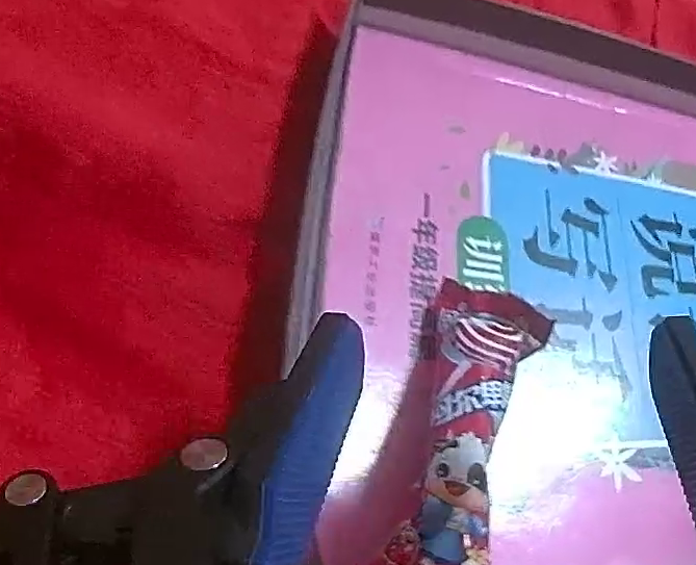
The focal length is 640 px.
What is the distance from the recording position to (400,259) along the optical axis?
21.4 cm

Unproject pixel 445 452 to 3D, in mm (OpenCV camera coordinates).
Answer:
(23, 44, 159)

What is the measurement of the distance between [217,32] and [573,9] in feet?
0.566

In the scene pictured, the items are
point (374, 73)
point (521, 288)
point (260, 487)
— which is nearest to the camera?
point (260, 487)

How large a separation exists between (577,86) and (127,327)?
20.9 cm

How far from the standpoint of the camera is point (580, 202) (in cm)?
23.8

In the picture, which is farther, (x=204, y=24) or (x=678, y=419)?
(x=204, y=24)

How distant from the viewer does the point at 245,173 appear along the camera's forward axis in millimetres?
206

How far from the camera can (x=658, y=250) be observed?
0.236m

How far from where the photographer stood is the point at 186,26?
0.713 feet

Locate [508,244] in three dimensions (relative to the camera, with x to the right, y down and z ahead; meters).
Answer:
(0.057, -0.013, 0.225)

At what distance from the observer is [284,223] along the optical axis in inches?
8.15

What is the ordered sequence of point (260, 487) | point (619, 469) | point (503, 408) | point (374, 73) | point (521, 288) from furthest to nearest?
point (374, 73)
point (521, 288)
point (619, 469)
point (503, 408)
point (260, 487)

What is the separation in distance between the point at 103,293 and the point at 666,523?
196 millimetres

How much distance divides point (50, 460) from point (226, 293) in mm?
75

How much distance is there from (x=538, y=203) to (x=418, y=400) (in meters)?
0.092

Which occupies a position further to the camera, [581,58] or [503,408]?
[581,58]

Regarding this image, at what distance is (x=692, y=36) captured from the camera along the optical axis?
28.5cm

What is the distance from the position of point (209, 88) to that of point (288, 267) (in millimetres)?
68

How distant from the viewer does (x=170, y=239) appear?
194mm

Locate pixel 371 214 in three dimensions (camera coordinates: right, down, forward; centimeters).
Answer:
(0.8, -2.3, 21.7)

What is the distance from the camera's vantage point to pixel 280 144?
0.216 m

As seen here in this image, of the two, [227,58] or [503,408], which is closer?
[503,408]
